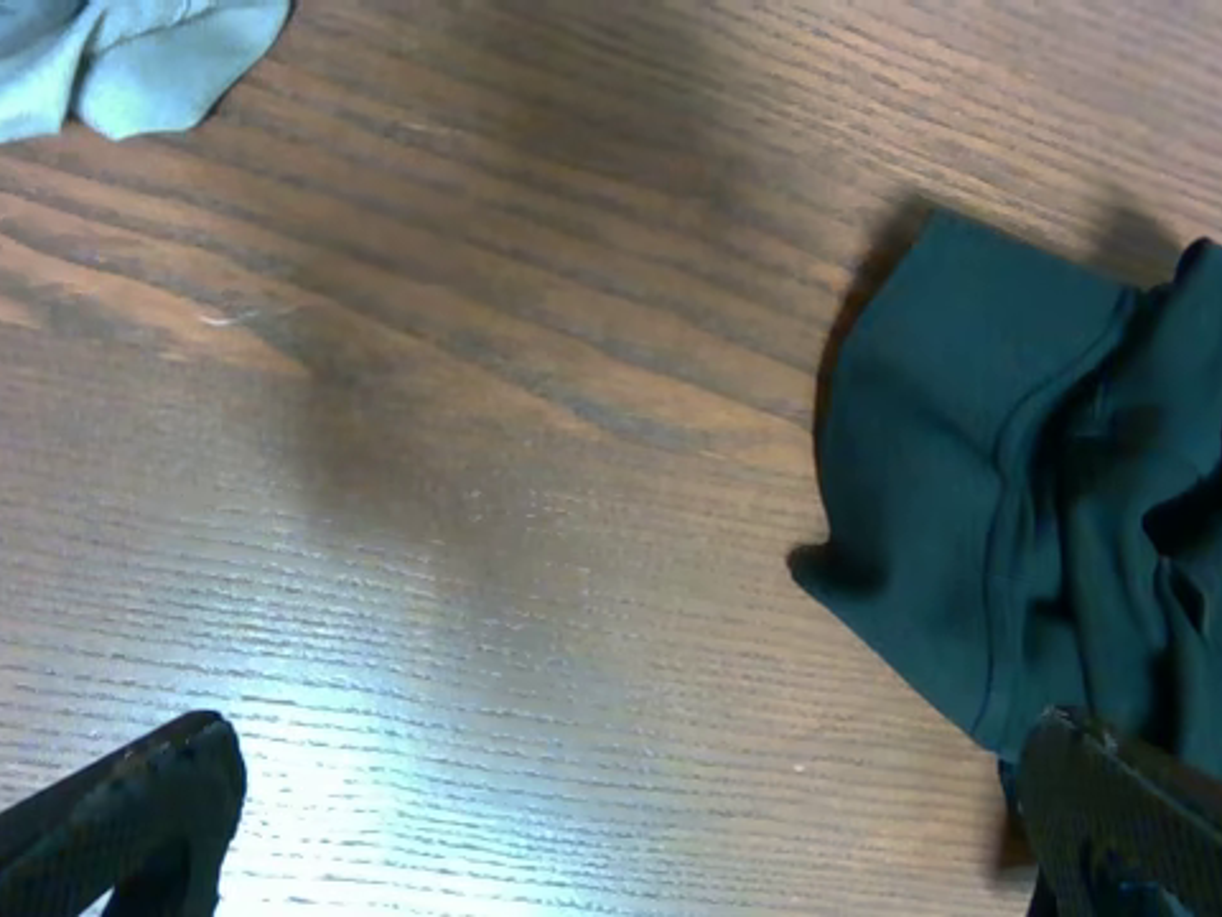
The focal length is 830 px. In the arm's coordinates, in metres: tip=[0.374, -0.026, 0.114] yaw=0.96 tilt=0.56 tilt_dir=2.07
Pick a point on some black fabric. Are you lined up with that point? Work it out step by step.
Black fabric: pixel (1134, 546)
Where the gripper would land: (502, 604)
Gap right in the picture ≈ 0.180 m
Gap up in the picture ≈ 0.015 m
Picture right, in the arm's axes = (cos(yaw), sin(yaw)) = (cos(0.96), sin(0.96)) = (0.574, 0.819)
Picture up, in the arm's axes = (-sin(yaw), cos(yaw)) = (-0.819, 0.574)
Move = gap right × picture right + gap up × picture up = 0.180 × (0.574, 0.819) + 0.015 × (-0.819, 0.574) = (0.091, 0.156) m
Target = tip + move = (0.374, -0.026) + (0.091, 0.156) = (0.465, 0.130) m
Distance to move = √(0.091² + 0.156²) = 0.181 m
Lined up (within 0.02 m)? 0.181 ≥ 0.02, so no
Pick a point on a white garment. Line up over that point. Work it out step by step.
White garment: pixel (146, 59)
Where the gripper would land: (502, 604)
Gap right in the picture ≈ -0.083 m
Gap up in the picture ≈ 0.126 m
Picture right, in the arm's axes = (cos(yaw), sin(yaw)) = (cos(0.96), sin(0.96)) = (0.574, 0.819)
Picture up, in the arm's axes = (-sin(yaw), cos(yaw)) = (-0.819, 0.574)
Move = gap right × picture right + gap up × picture up = -0.083 × (0.574, 0.819) + 0.126 × (-0.819, 0.574) = (-0.151, 0.004) m
Target = tip + move = (0.374, -0.026) + (-0.151, 0.004) = (0.223, -0.022) m
Distance to move = √((-0.151)² + 0.004²) = 0.151 m
Already lined up (within 0.02 m)? 0.151 ≥ 0.02, so no
